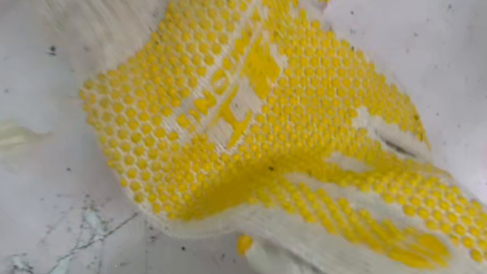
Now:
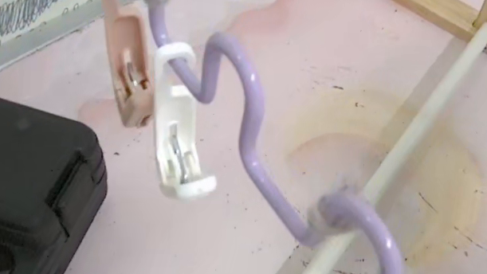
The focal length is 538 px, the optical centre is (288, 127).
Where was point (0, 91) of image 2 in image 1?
out of view
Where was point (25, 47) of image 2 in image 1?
out of view
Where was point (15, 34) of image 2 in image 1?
out of view
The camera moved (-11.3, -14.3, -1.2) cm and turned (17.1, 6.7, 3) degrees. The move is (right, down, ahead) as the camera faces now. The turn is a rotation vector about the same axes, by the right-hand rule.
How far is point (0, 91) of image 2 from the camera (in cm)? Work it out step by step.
Match in image 1: out of view, so can't triangulate
Estimated depth ≈ 39.3 cm
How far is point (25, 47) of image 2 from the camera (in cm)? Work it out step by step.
Match in image 1: out of view, so can't triangulate
Estimated depth ≈ 43.0 cm
